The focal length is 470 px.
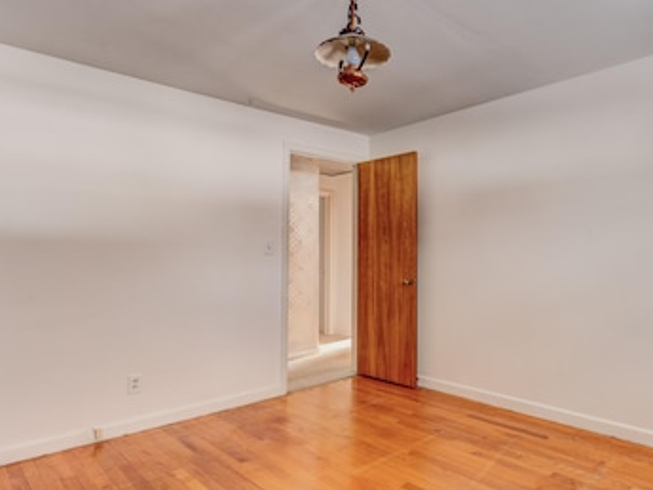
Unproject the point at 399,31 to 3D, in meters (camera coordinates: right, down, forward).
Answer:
(0.41, -1.13, 2.48)

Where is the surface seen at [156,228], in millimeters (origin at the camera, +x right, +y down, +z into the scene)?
(-1087, -108, 3550)

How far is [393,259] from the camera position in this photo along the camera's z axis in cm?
423

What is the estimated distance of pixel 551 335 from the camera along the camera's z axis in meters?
3.01

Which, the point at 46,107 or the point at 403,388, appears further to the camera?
the point at 403,388

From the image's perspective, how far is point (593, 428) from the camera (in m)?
2.72

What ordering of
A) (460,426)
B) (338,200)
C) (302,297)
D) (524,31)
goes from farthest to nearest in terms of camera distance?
(338,200), (302,297), (460,426), (524,31)

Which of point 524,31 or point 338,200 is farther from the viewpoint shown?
point 338,200

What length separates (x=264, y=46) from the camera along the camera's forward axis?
9.23 feet

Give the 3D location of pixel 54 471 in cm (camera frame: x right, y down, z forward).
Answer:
(-139, 122, 290)

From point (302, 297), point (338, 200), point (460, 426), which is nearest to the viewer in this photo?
point (460, 426)

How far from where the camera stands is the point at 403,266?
4.13 metres

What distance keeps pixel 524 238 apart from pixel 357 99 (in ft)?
5.38

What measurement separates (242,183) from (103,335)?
1398 mm

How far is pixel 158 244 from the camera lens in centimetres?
356

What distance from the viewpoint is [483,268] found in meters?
3.53

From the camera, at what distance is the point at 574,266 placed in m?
2.88

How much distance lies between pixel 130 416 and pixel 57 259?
1091 mm

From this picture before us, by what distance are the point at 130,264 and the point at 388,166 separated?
216 centimetres

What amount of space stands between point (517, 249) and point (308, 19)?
6.73 feet

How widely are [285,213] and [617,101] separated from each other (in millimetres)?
2649

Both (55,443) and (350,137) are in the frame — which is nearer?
(55,443)

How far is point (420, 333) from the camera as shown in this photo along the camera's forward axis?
161 inches
